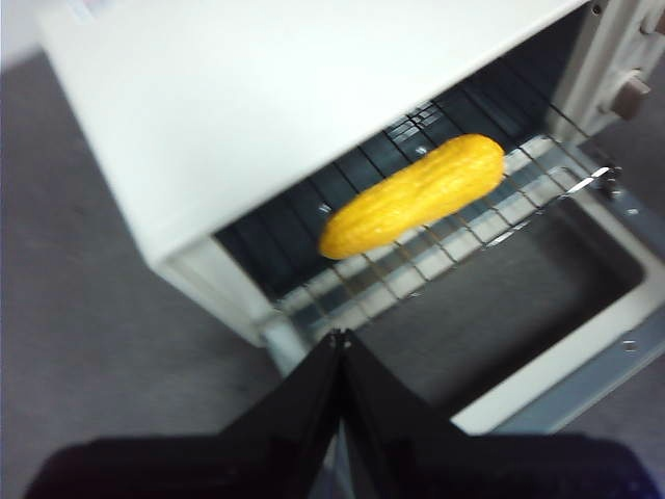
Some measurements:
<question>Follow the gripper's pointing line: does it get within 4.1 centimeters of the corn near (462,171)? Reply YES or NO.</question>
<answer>NO.</answer>
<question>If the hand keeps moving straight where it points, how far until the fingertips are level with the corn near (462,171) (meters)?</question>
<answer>Approximately 0.183 meters.</answer>
